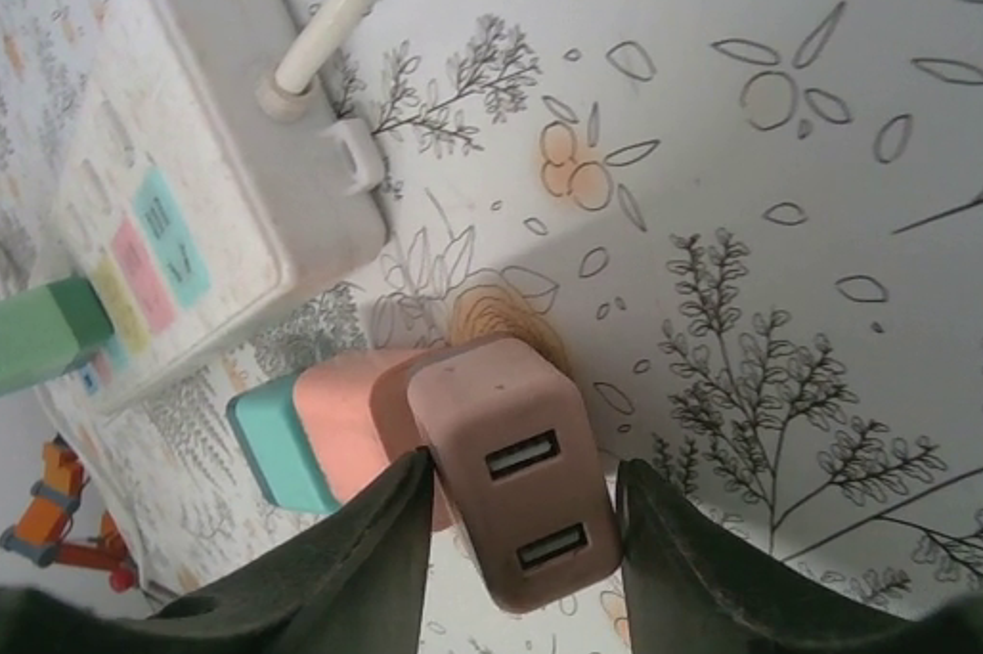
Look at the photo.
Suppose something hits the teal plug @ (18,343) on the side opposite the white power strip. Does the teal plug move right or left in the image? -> right
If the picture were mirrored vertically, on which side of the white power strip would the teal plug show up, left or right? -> left
